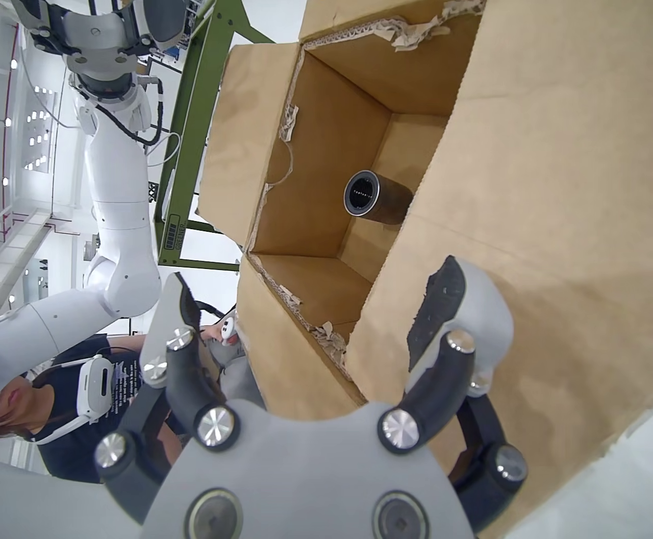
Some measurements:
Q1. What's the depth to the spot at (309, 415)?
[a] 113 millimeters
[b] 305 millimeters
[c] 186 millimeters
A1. [c] 186 millimeters

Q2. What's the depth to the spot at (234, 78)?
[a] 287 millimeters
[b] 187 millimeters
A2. [a] 287 millimeters

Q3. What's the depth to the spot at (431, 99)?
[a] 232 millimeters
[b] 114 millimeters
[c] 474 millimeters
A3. [a] 232 millimeters

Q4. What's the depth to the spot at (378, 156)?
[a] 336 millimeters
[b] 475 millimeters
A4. [a] 336 millimeters

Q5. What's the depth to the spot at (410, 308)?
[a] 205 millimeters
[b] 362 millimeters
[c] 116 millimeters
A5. [c] 116 millimeters

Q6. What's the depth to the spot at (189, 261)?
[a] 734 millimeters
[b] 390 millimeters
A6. [a] 734 millimeters

